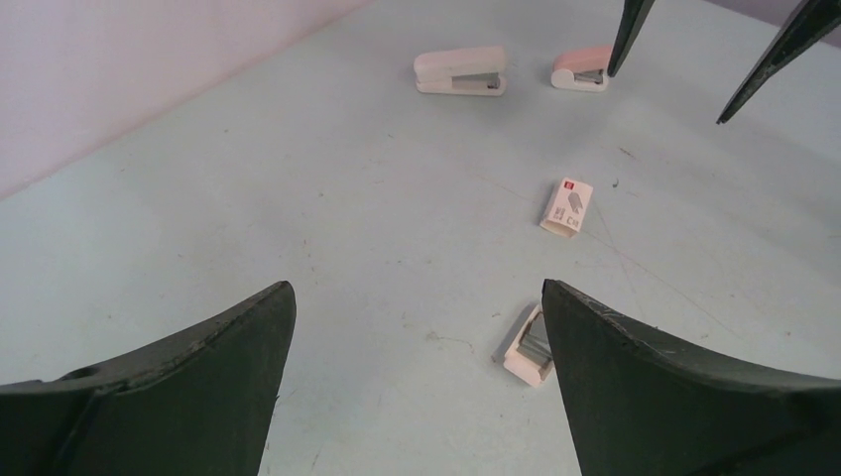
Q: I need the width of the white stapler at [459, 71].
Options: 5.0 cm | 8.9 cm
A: 5.0 cm
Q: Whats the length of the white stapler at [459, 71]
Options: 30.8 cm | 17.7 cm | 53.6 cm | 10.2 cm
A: 10.2 cm
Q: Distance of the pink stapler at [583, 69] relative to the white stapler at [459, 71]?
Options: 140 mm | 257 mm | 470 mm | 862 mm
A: 140 mm
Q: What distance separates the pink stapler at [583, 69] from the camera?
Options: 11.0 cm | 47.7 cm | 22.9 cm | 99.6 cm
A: 47.7 cm
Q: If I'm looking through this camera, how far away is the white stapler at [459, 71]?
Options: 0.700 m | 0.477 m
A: 0.477 m
